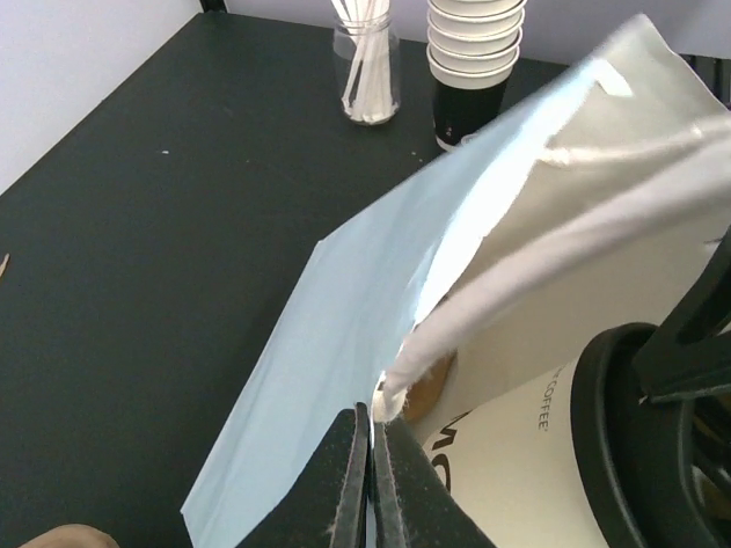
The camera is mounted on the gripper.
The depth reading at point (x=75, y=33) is 60.6 cm.
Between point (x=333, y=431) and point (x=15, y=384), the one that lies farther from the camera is point (x=15, y=384).
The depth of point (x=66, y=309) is 44.8 cm.
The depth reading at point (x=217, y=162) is 54.6 cm.
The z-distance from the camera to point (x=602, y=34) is 60.1 cm.
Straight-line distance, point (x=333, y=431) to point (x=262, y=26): 77.6 cm.
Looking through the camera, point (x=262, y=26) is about 71.4 cm away.
